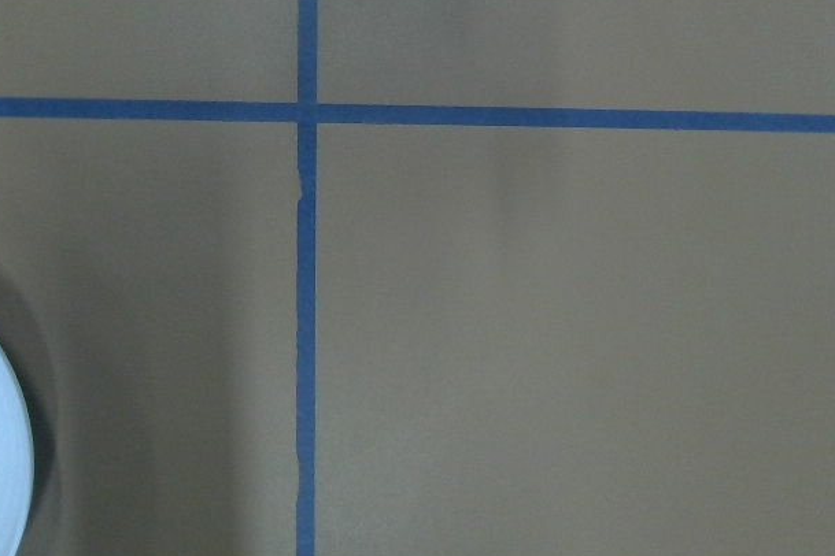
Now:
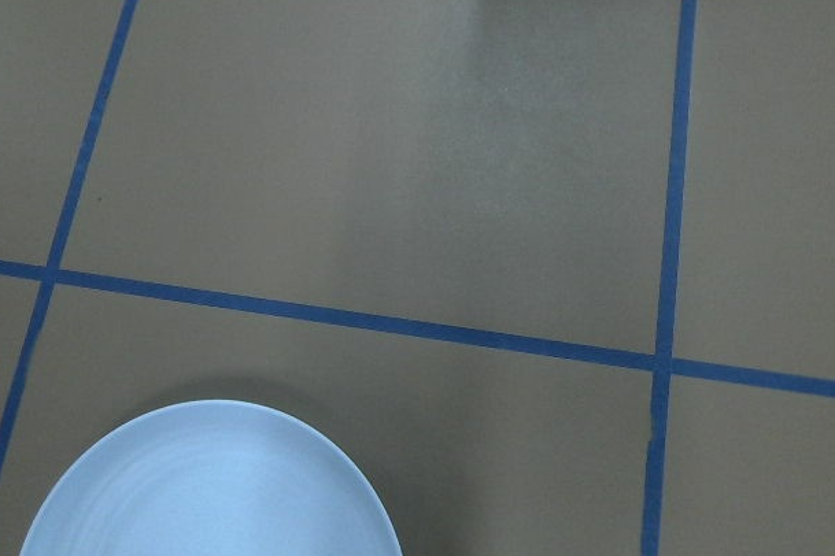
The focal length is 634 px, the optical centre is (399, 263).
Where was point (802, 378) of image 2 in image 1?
[462, 109]
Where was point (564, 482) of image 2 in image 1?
[212, 259]
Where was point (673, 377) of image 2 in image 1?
[319, 125]
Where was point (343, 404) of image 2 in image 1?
out of view
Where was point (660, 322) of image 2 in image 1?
[304, 63]
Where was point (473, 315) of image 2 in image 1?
[80, 81]
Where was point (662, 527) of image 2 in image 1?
[322, 289]
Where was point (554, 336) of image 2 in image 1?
[182, 95]
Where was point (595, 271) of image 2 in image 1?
[223, 9]
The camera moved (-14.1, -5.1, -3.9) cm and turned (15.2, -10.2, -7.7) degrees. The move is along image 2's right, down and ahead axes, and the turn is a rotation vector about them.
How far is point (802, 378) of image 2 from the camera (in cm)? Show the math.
In image 1: (462, 109)
Lens distortion: small
With the camera's turn undone = (462, 109) rotated by (-15.2, 10.2, 7.7) degrees = (586, 295)
Disparity in x = 586 - 802 = -216 px
Pixels from centre = 586 - 399 = 187 px
Depth = (focal length * move right - pixels from centre * move ahead) / disparity = (634 * (-14.1) - 187 * (-3.9)) / (-216) = (-8939.4 - (-729.3)) / (-216) = -8210.1 / (-216) = 38.0 cm
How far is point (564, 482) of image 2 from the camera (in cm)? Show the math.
In image 1: (212, 259)
Lens distortion: small
With the camera's turn undone = (212, 259) rotated by (-15.2, 10.2, 7.7) degrees = (317, 410)
Disparity in x = 317 - 564 = -247 px
Pixels from centre = 317 - 399 = -82 px
Depth = (focal length * move right - pixels from centre * move ahead) / disparity = (634 * (-14.1) - (-82) * (-3.9)) / (-247) = (-8939.4 - 319.8) / (-247) = -9259.2 / (-247) = 37.5 cm
